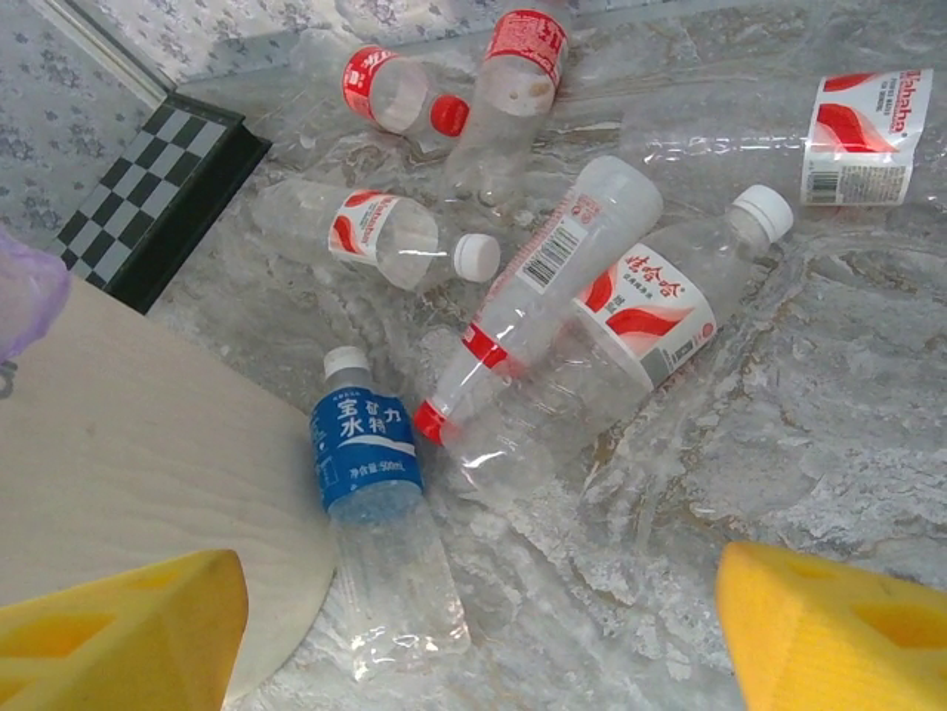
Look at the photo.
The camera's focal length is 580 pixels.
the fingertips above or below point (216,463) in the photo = Below
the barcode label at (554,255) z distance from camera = 13.4 inches
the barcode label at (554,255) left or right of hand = Right
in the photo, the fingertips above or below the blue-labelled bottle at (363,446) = Below
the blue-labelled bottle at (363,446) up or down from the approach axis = Down
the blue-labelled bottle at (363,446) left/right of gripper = Left
